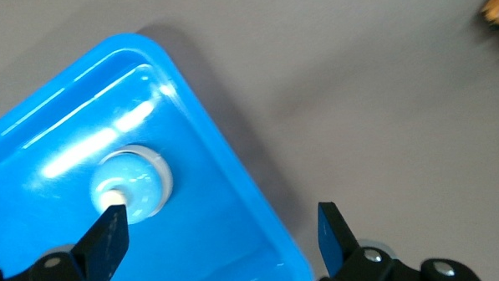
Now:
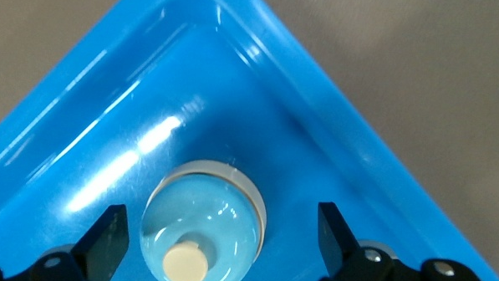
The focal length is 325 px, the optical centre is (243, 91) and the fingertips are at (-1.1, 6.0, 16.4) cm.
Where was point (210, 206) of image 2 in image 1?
[134, 172]
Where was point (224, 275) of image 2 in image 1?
[136, 211]
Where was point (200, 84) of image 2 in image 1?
[138, 100]
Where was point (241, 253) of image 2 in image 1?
[149, 202]
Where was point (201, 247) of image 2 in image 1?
[124, 194]
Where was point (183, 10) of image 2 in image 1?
[129, 57]
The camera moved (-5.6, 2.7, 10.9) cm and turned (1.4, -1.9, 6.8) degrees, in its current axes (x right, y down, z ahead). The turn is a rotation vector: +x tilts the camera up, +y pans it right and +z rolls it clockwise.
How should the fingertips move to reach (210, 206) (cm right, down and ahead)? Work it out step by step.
In image 1: (134, 172)
Lens distortion: small
With the camera's turn undone = (134, 172) rotated by (-1.4, 1.9, -6.8) degrees = (156, 191)
Parallax in x = 156 - 210 = -54 px
Pixels from centre = 156 - 243 = -87 px
Depth = (focal length * move right - pixels from centre * move ahead) / parallax = (325 * (-5.6) - (-87) * 10.9) / (-54) = (-1820 - (-948.3)) / (-54) = -871.7 / (-54) = 16.1 cm
Right of the camera = (x - centre x) * depth / focal length = (210 - 243) * 16.1 / 325 = -1.6 cm
Down from the camera = (y - centre y) * depth / focal length = (206 - 91) * 16.1 / 325 = 5.7 cm
Offset = (right, down, depth) - fingertips = (-1.6, 5.7, 16.1) - (-1.1, 6.0, 16.4) = (-0.5, -0.3, -0.3) cm
Between the fingers? yes
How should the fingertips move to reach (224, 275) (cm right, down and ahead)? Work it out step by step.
In image 1: (136, 211)
Lens distortion: small
With the camera's turn undone = (136, 211) rotated by (-1.4, 1.9, -6.8) degrees = (162, 230)
Parallax in x = 162 - 224 = -62 px
Pixels from centre = 162 - 243 = -81 px
Depth = (focal length * move right - pixels from centre * move ahead) / parallax = (325 * (-5.6) - (-81) * 10.9) / (-62) = (-1820 - (-882.9)) / (-62) = -937.1 / (-62) = 15.1 cm
Right of the camera = (x - centre x) * depth / focal length = (224 - 243) * 15.1 / 325 = -0.9 cm
Down from the camera = (y - centre y) * depth / focal length = (275 - 91) * 15.1 / 325 = 8.5 cm
Offset = (right, down, depth) - fingertips = (-0.9, 8.5, 15.1) - (-1.1, 6.0, 16.4) = (0.2, 2.5, -1.3) cm
Between the fingers? no
